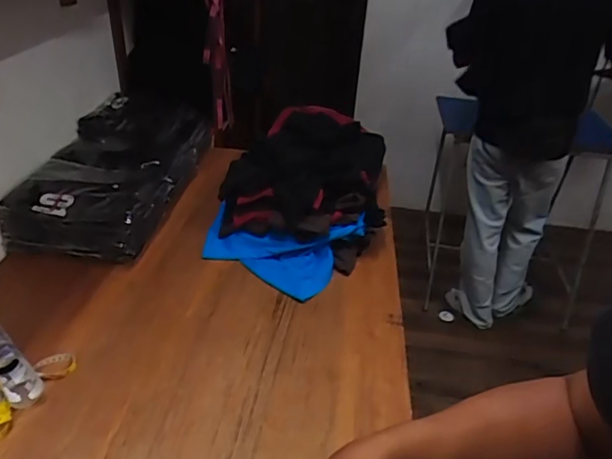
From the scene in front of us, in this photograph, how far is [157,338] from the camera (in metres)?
1.012

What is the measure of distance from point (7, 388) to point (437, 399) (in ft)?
5.052

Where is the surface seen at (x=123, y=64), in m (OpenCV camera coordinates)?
(-0.578, -0.523, 1.629)

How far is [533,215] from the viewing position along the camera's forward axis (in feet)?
7.210

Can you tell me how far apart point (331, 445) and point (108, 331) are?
0.479 meters

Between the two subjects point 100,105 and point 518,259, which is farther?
point 518,259

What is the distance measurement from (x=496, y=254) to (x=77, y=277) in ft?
5.510

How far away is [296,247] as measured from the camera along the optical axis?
1214mm

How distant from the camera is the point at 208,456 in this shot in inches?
31.40

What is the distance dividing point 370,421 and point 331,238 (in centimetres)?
44.8

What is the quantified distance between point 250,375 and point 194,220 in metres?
0.503

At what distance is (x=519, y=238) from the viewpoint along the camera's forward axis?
2243mm

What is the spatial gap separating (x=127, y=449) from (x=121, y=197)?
550 mm

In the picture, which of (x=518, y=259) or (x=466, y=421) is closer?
(x=466, y=421)

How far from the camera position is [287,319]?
1.065 metres

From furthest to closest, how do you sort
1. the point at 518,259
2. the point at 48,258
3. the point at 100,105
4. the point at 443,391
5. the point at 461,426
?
the point at 518,259, the point at 443,391, the point at 100,105, the point at 48,258, the point at 461,426

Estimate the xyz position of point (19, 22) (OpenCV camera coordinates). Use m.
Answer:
(-0.661, -0.479, 1.184)

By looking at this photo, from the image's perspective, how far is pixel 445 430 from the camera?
37.9cm

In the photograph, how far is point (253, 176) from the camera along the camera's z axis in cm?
122.3

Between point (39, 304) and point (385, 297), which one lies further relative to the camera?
point (385, 297)

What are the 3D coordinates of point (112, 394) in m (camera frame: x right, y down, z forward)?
(-0.330, 0.281, 0.878)

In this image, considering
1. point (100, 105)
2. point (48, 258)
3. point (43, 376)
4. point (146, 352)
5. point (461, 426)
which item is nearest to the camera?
point (461, 426)

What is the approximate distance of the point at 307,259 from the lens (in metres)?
1.198
